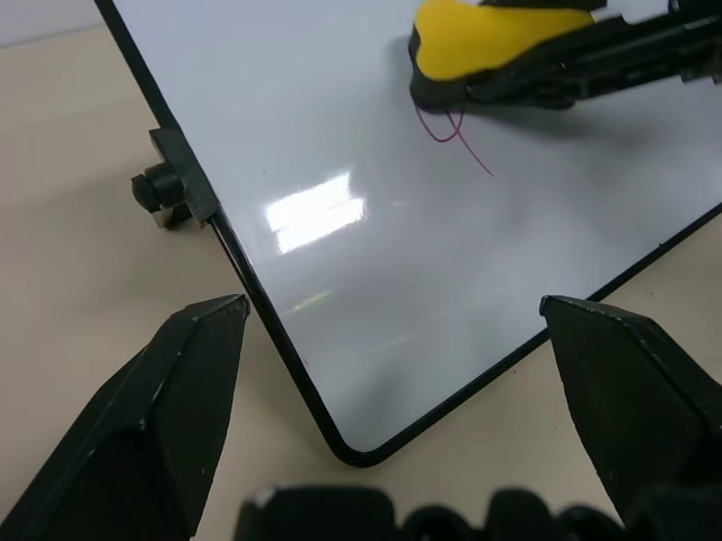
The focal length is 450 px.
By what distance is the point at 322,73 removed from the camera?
0.163 metres

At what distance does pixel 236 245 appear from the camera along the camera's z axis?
0.143m

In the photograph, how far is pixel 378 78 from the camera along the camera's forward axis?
0.172 meters

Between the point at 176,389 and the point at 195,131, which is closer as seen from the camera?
the point at 176,389

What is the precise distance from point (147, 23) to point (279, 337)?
0.365ft

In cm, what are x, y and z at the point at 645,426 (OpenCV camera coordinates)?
(4.5, 2.4, 6.9)

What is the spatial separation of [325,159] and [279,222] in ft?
0.096

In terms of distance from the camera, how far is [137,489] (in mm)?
61

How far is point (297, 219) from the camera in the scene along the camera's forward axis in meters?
0.153

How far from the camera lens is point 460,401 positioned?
16.5 cm

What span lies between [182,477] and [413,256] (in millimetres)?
116

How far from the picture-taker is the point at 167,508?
0.213 feet

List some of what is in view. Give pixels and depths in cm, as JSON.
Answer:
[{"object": "thin reddish-purple drawings", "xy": [461, 138], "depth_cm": 18.1}]

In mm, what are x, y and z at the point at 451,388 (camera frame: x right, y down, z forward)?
(33, 43, 164)

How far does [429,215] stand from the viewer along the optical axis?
17.1 centimetres

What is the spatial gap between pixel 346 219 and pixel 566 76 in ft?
0.295

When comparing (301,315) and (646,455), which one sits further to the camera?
(301,315)
